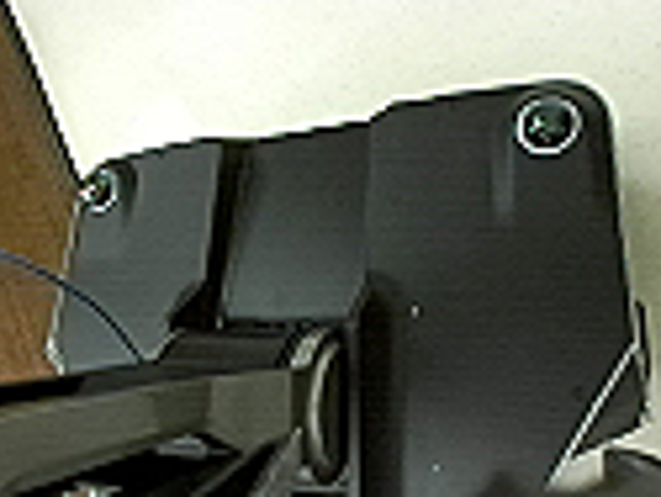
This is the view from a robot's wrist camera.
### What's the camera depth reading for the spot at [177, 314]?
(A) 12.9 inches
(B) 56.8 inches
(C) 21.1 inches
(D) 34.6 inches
(C)

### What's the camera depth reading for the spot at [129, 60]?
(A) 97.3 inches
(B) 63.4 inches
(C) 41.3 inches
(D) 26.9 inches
(C)

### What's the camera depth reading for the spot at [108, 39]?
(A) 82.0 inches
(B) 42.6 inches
(B)

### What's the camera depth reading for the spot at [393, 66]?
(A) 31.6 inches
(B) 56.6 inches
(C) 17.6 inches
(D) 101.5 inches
(A)

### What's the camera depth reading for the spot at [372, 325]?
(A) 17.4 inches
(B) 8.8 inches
(A)

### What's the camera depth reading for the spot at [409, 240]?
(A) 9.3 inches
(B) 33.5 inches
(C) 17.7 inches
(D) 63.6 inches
(C)

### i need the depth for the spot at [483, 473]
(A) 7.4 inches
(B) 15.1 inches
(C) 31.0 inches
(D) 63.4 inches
(B)

